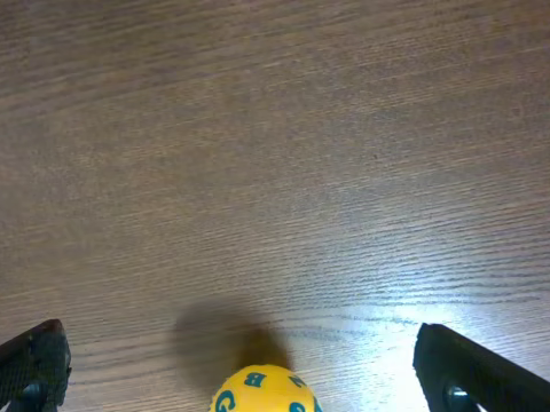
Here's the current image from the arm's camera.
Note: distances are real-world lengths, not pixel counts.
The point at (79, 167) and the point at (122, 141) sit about 3 cm from each other.
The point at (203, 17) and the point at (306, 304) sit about 18 cm from each other.
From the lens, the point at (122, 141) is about 20 cm away.
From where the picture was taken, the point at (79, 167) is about 20 cm away.
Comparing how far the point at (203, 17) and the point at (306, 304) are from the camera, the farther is the point at (306, 304).
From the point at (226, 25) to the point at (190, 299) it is 16 cm.
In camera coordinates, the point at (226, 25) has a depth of 20 cm.
